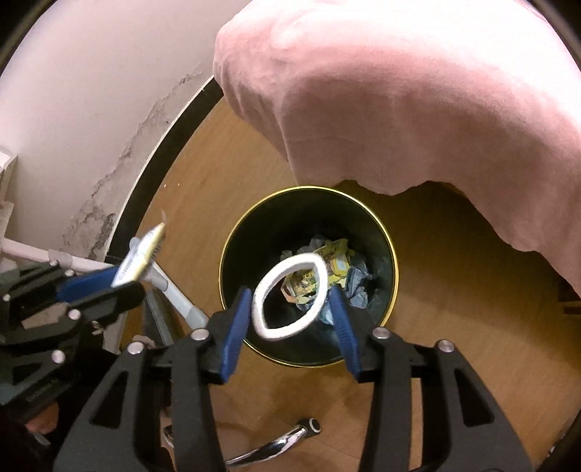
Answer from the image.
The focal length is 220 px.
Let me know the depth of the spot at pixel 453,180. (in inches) It's 7.8 inches away.
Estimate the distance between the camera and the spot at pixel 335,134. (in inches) The depth is 8.2 inches.
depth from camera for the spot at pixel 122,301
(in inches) Roughly 3.7 inches from the viewpoint.
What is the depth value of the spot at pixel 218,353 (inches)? 2.8 inches from the camera.
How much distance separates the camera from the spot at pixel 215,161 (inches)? Looks like 27.4 inches.
